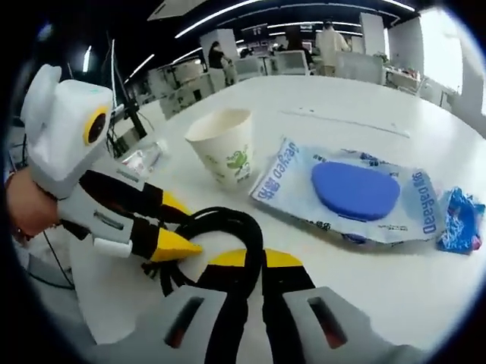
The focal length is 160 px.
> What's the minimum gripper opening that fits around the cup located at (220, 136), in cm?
6.0 centimetres
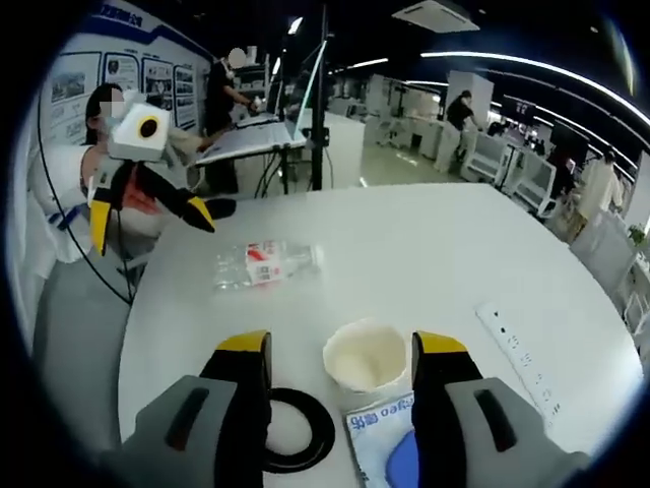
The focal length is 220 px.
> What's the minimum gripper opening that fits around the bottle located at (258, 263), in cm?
5.9 centimetres
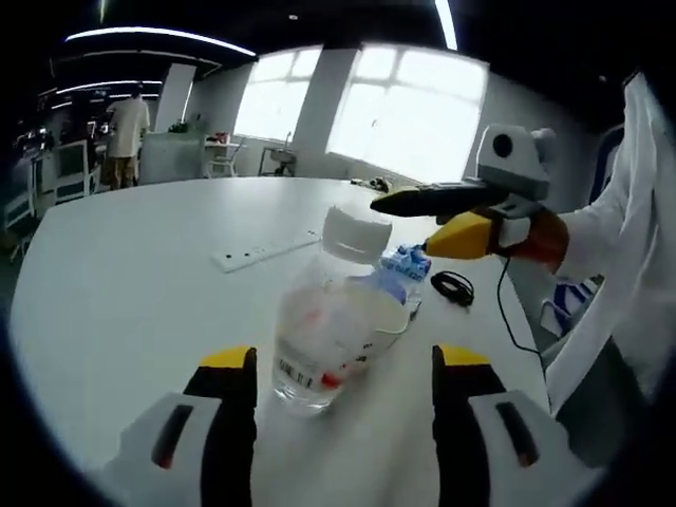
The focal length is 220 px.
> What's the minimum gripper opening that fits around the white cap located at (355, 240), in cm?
1.9 centimetres
